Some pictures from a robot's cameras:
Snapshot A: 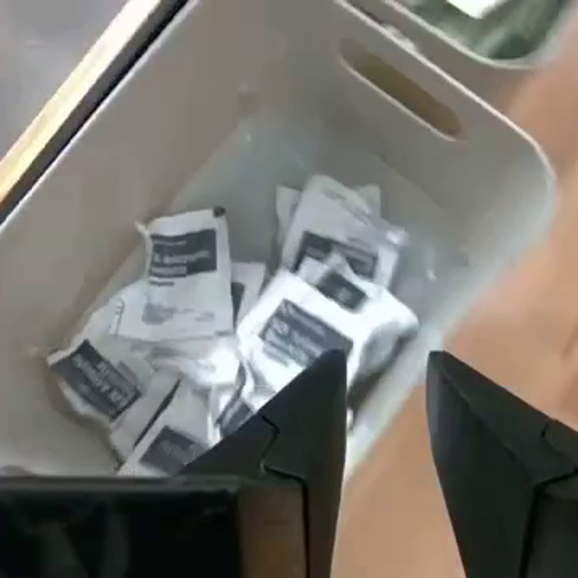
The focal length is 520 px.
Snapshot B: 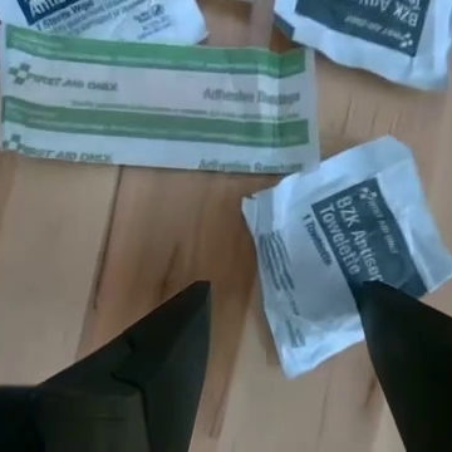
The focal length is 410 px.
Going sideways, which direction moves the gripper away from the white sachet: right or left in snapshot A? right
